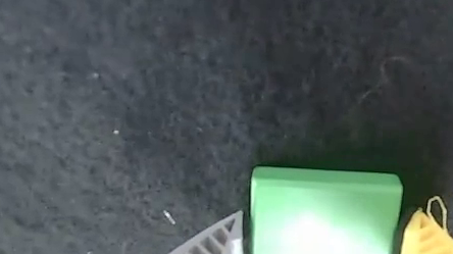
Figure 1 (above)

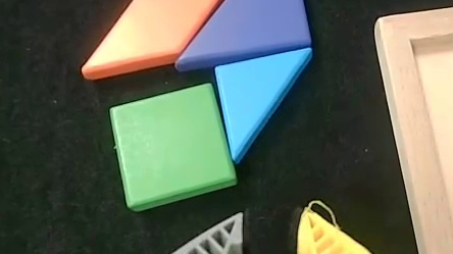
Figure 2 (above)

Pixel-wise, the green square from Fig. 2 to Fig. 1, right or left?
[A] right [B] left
A

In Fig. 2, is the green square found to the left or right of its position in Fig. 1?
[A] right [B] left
B

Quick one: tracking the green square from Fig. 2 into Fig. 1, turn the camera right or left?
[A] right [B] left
A

